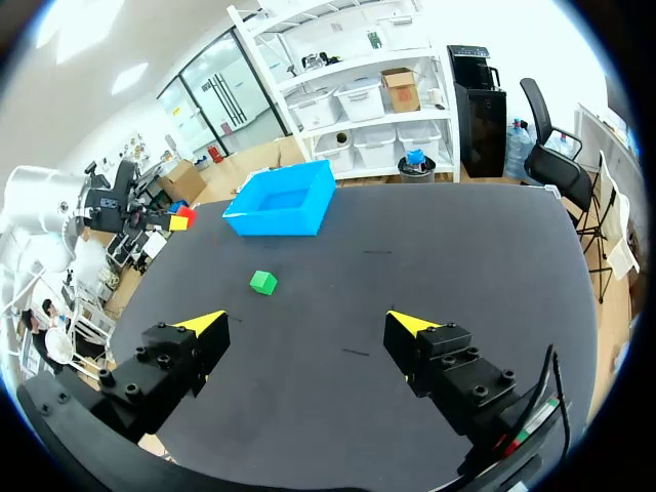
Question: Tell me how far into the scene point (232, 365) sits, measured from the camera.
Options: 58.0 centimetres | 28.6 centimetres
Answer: 28.6 centimetres

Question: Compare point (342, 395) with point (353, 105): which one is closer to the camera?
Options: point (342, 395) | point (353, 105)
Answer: point (342, 395)

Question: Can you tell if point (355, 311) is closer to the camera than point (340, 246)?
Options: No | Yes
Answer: Yes

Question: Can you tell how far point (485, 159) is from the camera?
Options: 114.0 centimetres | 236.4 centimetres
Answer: 114.0 centimetres

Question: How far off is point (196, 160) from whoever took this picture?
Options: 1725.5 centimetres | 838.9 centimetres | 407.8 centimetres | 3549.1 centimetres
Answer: 407.8 centimetres

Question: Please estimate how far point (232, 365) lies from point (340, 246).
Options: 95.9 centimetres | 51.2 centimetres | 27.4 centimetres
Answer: 27.4 centimetres

